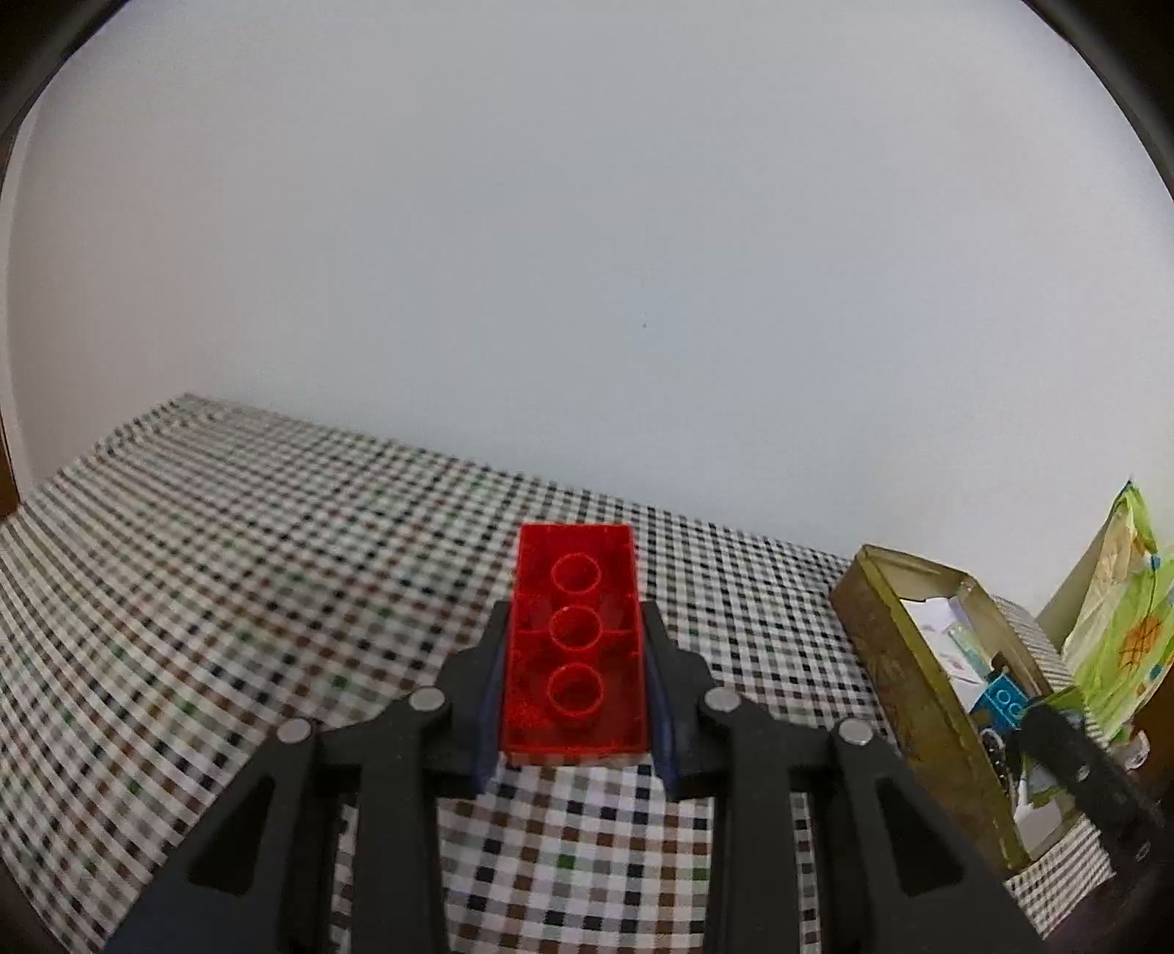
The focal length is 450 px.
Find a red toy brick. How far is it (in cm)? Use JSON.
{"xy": [574, 639], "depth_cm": 11.1}
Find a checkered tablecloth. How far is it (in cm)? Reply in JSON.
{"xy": [257, 558], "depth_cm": 21.2}
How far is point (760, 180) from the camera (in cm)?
25.6
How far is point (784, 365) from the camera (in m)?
0.330
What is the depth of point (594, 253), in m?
0.303
